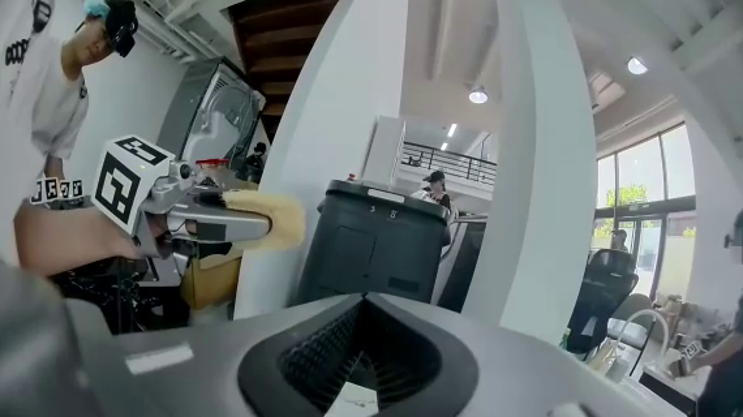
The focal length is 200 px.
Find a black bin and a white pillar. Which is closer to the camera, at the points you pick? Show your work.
Black bin: at (378, 240), depth ~ 72.4 cm
White pillar: at (535, 246), depth ~ 35.0 cm
Depths: 35.0 < 72.4
Answer: white pillar
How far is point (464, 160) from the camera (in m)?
5.592
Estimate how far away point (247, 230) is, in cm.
18.9
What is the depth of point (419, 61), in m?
4.159
